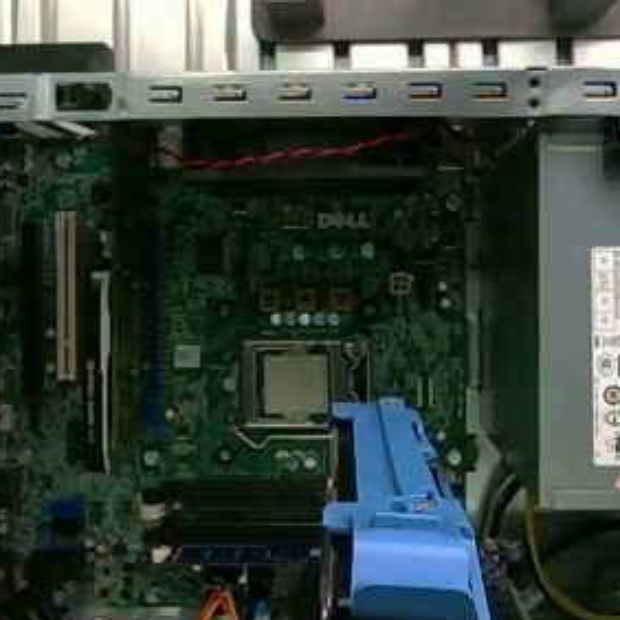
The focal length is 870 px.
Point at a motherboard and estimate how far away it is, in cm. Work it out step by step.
Position in the image: (192, 313)
Edges: (1, 374), (469, 374)
Apparent size = 469 - 1 = 468 px
Actual size ≈ 24.3 cm
Distance from the camera = focal length * actual size / apparent size = 870 * 24.3 / 468 = 45.2 cm
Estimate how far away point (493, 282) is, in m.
0.41
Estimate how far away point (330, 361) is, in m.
0.45
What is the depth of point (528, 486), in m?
0.32
